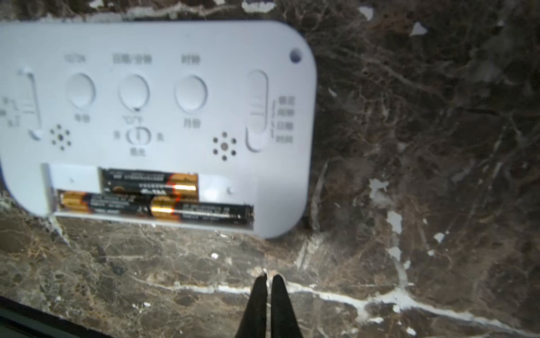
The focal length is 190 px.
[INFO] the battery near [121, 181] lateral position vs fingertips: 6.5 cm left
[INFO] Wrist-cam up/down from the tool axis toward the battery near [121, 181]: up
[INFO] gripper lateral delta to the white alarm near [156, 120]: 4.4 cm left
[INFO] viewer distance to the battery near [121, 181]: 8.2 cm
[INFO] wrist frame vert delta from the gripper axis to the white alarm near [156, 120]: 7.2 cm up
